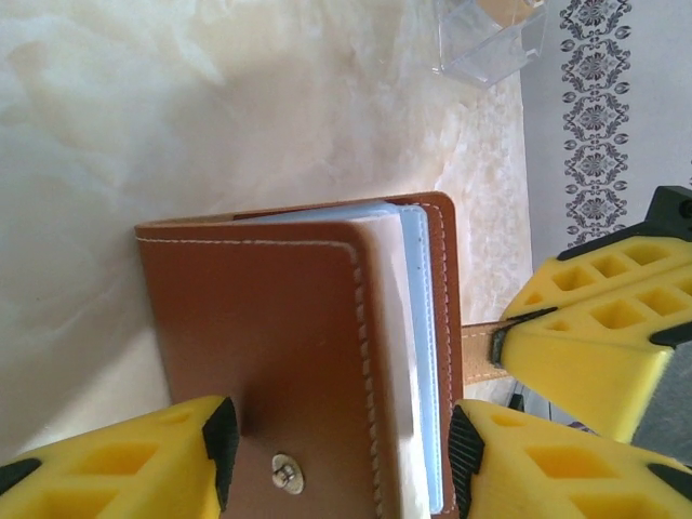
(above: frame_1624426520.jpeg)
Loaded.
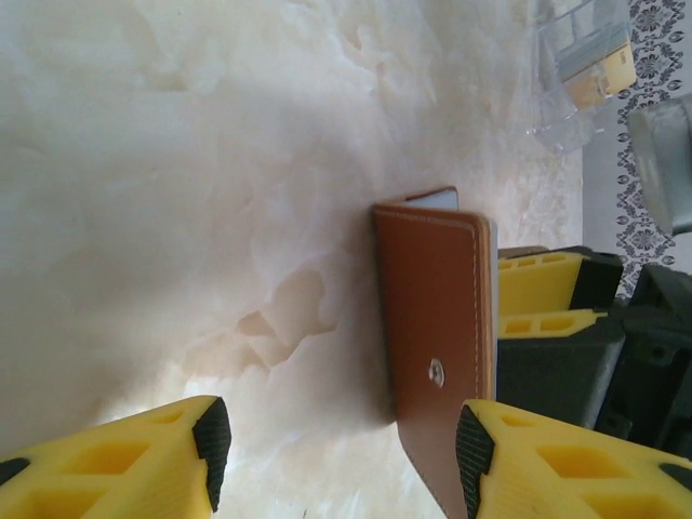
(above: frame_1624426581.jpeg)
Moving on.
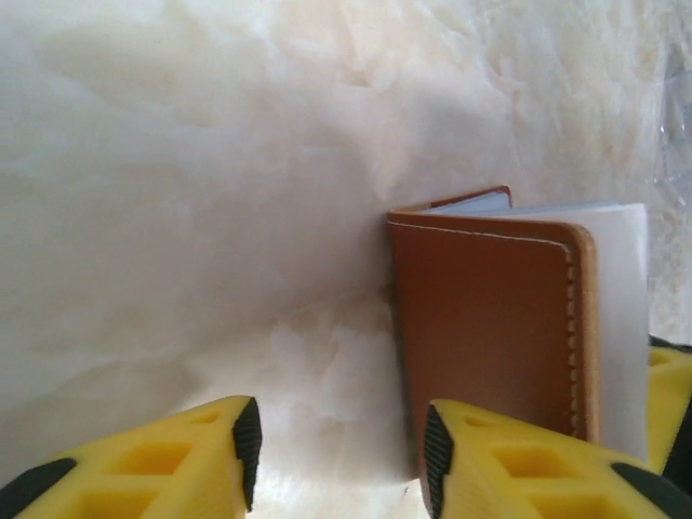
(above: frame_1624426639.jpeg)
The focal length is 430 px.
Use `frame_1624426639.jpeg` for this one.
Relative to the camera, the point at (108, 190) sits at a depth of 3.4 inches.
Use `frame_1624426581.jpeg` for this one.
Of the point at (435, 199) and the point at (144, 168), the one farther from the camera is the point at (435, 199).
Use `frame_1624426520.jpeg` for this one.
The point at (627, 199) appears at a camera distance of 21.3 inches.
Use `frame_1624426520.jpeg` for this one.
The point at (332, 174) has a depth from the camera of 7.2 inches.
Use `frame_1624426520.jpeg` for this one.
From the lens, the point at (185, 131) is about 4.8 inches away.
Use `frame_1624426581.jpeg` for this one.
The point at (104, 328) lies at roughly 3.7 inches from the camera.
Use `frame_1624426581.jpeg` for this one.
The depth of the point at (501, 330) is 5.5 inches.
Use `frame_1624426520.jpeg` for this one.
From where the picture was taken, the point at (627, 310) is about 4.6 inches away.
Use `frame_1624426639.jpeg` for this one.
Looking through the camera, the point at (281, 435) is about 4.7 inches away.
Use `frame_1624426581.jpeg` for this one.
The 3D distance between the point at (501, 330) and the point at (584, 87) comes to 13.4 inches.
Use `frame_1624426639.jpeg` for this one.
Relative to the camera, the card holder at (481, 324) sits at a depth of 4.0 inches.
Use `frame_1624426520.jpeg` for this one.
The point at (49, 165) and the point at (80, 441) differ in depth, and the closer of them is the point at (80, 441).
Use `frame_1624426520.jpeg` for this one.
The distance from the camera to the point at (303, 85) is 6.5 inches.
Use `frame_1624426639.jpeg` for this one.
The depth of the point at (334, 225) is 5.0 inches.
